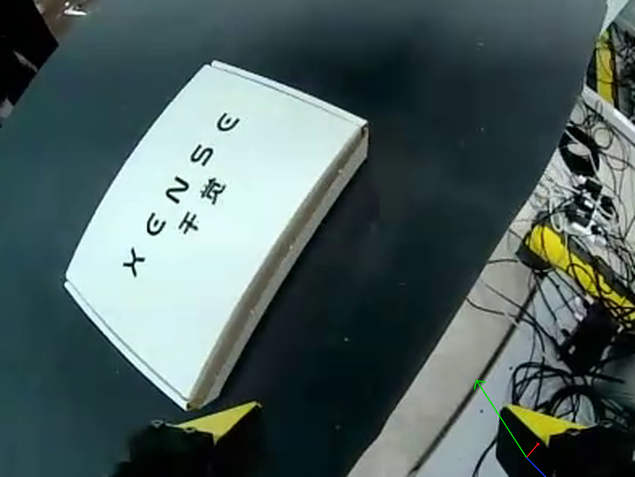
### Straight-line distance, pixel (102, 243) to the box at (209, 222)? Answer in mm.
88

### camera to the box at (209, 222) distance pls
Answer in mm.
196

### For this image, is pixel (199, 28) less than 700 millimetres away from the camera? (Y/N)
Y

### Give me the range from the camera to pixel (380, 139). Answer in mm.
237

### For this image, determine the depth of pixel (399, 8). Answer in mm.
276

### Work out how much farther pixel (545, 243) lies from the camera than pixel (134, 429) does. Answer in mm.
676

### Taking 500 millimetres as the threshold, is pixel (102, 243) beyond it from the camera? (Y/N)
N

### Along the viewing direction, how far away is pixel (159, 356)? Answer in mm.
179

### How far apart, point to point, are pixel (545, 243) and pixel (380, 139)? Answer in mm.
918

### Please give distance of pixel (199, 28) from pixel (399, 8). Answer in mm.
206

